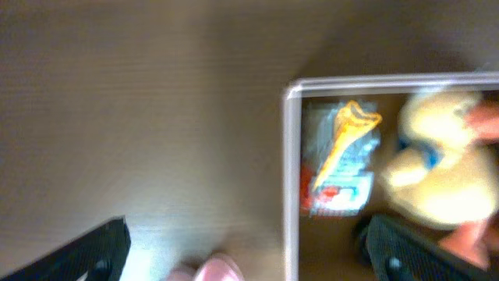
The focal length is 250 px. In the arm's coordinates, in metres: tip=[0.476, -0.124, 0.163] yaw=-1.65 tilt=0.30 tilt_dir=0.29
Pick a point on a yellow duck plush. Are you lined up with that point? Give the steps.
Yellow duck plush: at (439, 176)
Spot straight below the gripper: (268, 145)
Offset right in the picture ≈ 0.136 m
Offset up in the picture ≈ -0.009 m
Picture right, in the arm's axes = (cos(yaw), sin(yaw)) = (cos(-1.65), sin(-1.65)) = (-0.079, -0.997)
Picture up, in the arm's axes = (-sin(yaw), cos(yaw)) = (0.997, -0.079)
Move = offset right × picture right + offset up × picture up = 0.136 × (-0.079, -0.997) + (-0.009) × (0.997, -0.079) = (-0.020, -0.135) m
Target = tip + move = (0.476, -0.124) + (-0.020, -0.135) = (0.456, -0.259) m
Length of the move = √((-0.020)² + (-0.135)²) = 0.136 m
Lined up (within 0.02 m)? 0.136 ≥ 0.02, so no
